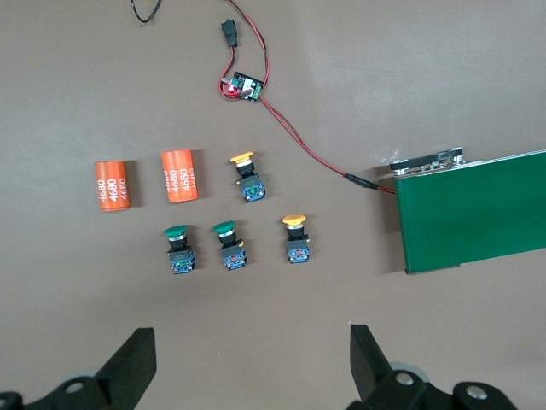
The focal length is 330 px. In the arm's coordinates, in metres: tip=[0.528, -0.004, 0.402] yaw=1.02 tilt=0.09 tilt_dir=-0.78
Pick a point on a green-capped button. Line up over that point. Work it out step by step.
Green-capped button: at (223, 228)
Spot straight below the gripper: (274, 203)
Offset right in the image ≈ -0.085 m
Offset up in the image ≈ -0.035 m
Image right, in the arm's axes = (cos(yaw), sin(yaw)) = (cos(1.02), sin(1.02)) = (0.523, 0.852)
Image up, in the arm's axes = (-sin(yaw), cos(yaw)) = (-0.852, 0.523)
Move = offset right × image right + offset up × image up = -0.085 × (0.523, 0.852) + (-0.035) × (-0.852, 0.523) = (-0.015, -0.091) m
New position = tip + move = (0.528, -0.004) + (-0.015, -0.091) = (0.513, -0.095) m
Distance to move = √((-0.015)² + (-0.091)²) = 0.092 m
Lined up before moving (within 0.02 m)? 0.092 ≥ 0.02, so no
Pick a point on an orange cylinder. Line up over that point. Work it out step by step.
Orange cylinder: at (179, 174)
Spot straight below the gripper: (274, 203)
Offset right in the image ≈ -0.148 m
Offset up in the image ≈ 0.057 m
Image right, in the arm's axes = (cos(yaw), sin(yaw)) = (cos(1.02), sin(1.02)) = (0.523, 0.852)
Image up, in the arm's axes = (-sin(yaw), cos(yaw)) = (-0.852, 0.523)
Move = offset right × image right + offset up × image up = -0.148 × (0.523, 0.852) + 0.057 × (-0.852, 0.523) = (-0.126, -0.096) m
New position = tip + move = (0.528, -0.004) + (-0.126, -0.096) = (0.402, -0.100) m
Distance to move = √((-0.126)² + (-0.096)²) = 0.158 m
Lined up before moving (within 0.02 m)? 0.158 ≥ 0.02, so no
